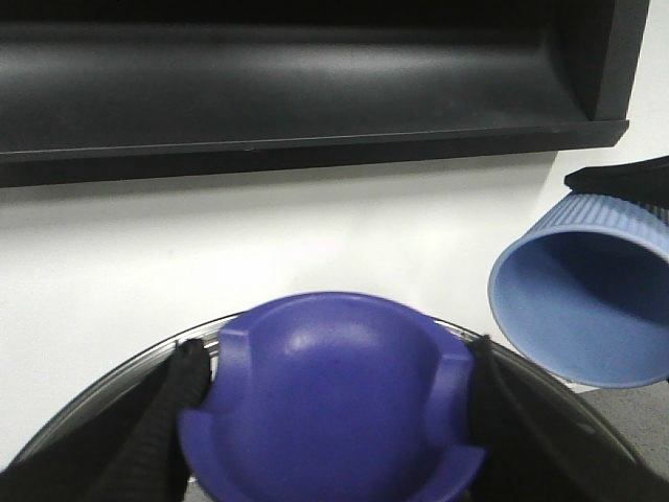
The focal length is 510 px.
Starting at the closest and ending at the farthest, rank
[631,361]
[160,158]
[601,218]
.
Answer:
[601,218], [631,361], [160,158]

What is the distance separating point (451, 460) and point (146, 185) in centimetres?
36.1

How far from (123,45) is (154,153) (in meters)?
0.082

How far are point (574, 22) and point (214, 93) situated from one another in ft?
0.966

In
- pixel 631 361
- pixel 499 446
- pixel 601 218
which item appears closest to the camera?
pixel 499 446

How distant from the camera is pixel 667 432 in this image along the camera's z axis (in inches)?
20.95

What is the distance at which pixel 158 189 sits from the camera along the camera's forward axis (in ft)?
1.324

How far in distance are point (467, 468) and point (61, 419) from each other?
0.112 m

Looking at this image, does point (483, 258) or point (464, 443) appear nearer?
point (464, 443)

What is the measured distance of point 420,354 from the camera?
0.367 feet

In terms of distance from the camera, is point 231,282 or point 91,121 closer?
point 91,121

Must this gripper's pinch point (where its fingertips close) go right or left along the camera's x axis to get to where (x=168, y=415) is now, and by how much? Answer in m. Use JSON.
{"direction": "left", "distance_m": 0.027}

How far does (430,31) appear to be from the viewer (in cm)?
41.0

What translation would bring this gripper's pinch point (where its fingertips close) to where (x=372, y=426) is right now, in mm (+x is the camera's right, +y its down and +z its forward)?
(8, 8, -8)

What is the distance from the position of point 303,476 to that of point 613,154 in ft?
1.735

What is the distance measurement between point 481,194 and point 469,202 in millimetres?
14

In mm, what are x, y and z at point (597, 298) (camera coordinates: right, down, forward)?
(133, 35, 264)

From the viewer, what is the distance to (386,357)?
0.116m

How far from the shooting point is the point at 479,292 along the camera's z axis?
1.710 feet

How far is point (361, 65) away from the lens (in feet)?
1.292

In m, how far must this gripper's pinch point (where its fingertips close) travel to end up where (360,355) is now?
0.008

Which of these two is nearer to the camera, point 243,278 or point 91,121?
point 91,121

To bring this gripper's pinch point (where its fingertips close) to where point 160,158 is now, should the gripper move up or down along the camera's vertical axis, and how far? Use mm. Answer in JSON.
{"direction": "up", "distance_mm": 80}

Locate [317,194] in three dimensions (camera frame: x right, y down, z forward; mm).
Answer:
(-15, -31, 445)

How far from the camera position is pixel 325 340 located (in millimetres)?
119

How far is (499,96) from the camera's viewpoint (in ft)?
1.385

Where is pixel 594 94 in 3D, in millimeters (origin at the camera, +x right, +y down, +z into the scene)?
(210, -110, 421)
